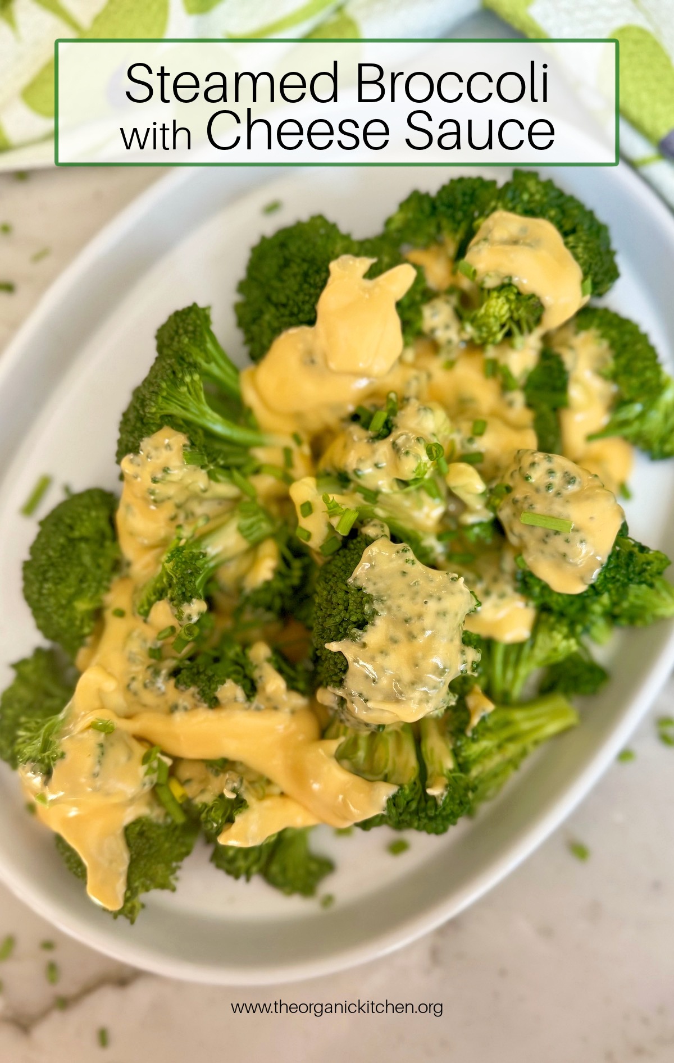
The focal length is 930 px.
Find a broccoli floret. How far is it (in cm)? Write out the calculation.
Position in the image: (72, 568)
Endpoints: (55, 640), (89, 489)
Apparent span = √((89 − 55)² + (640 − 489)²) = 155 px
Real span ≈ 4.6 cm
Distance from the camera = focal length × real span ÷ apparent span = 930 × 4.6 ÷ 155 = 27.6 cm
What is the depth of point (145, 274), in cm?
29.7
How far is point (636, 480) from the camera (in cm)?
29.1
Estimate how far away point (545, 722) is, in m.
0.283
